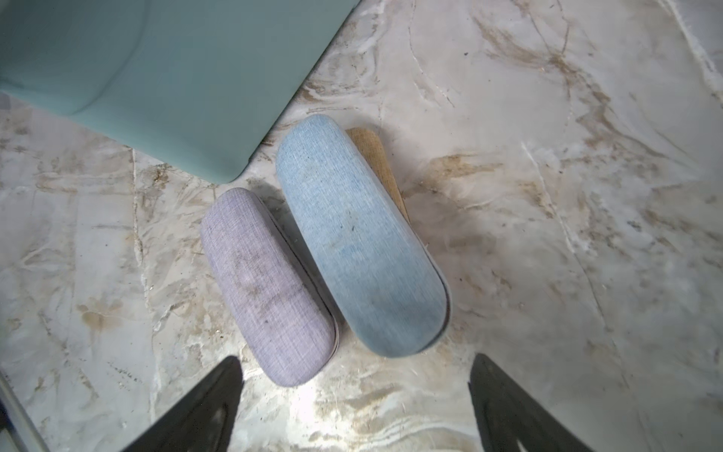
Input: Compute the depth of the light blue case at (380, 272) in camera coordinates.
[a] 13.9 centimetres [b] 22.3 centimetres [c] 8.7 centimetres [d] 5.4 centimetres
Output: a
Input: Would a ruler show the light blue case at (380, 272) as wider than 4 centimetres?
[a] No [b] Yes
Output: b
